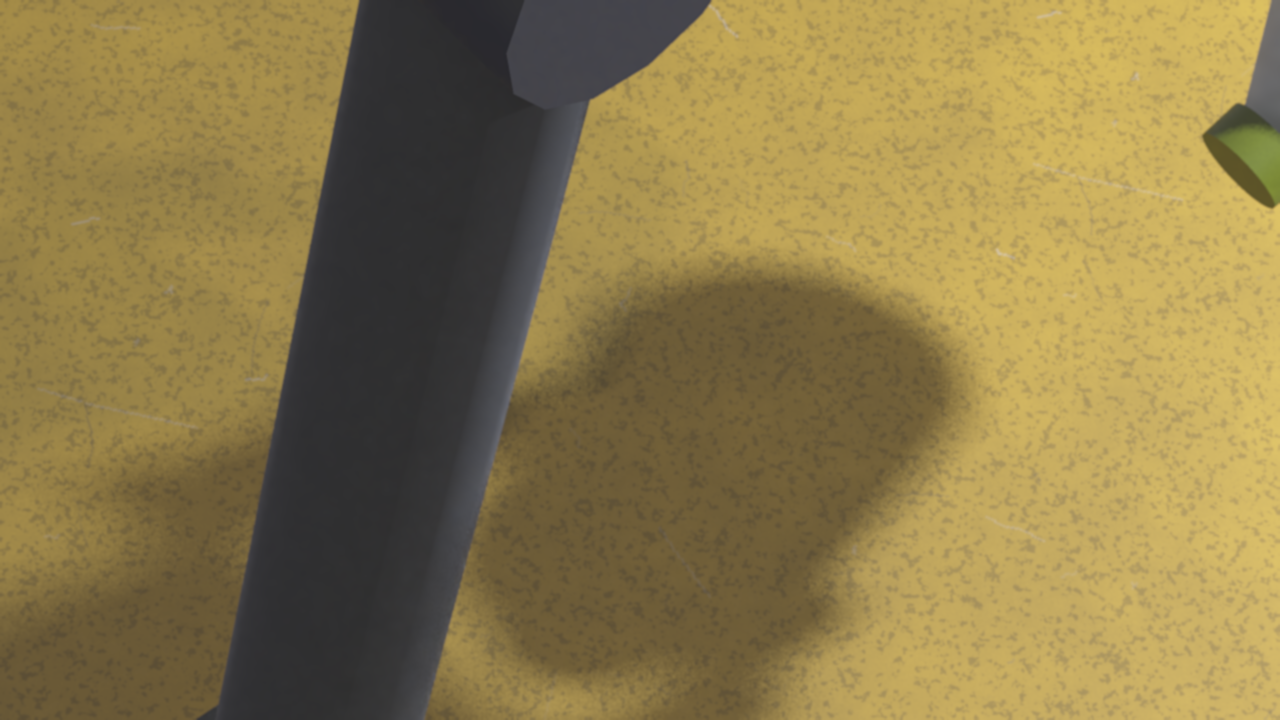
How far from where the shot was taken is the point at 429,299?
0.831m

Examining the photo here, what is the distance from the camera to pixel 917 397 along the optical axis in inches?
53.05

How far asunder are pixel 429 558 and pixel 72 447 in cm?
41.7

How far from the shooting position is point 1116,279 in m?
1.387

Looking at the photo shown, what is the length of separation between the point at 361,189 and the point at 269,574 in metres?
0.136

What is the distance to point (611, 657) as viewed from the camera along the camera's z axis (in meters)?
1.274

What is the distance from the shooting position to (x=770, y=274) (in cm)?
137.1

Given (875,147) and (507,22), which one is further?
(875,147)

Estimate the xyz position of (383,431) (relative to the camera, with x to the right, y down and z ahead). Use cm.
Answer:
(-5.5, 1.5, 86.4)

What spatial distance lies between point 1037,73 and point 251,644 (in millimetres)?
572

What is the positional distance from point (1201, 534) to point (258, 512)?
486mm

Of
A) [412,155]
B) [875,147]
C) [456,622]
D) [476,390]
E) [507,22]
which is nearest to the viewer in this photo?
[507,22]

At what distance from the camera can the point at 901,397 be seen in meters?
1.347

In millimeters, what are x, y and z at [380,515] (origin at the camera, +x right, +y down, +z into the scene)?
(-57, 34, 886)

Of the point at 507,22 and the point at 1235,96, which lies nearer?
the point at 507,22

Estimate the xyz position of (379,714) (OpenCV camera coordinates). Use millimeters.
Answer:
(-61, 83, 947)

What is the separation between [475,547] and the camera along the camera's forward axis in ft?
4.240

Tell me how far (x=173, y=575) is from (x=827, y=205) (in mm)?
271

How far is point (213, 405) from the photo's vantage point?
1313 millimetres

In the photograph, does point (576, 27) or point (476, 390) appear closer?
point (576, 27)

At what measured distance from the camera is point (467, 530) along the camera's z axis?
0.909 m

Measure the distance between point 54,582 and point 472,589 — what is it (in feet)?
0.431

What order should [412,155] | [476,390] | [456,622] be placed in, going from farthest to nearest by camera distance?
[456,622]
[476,390]
[412,155]
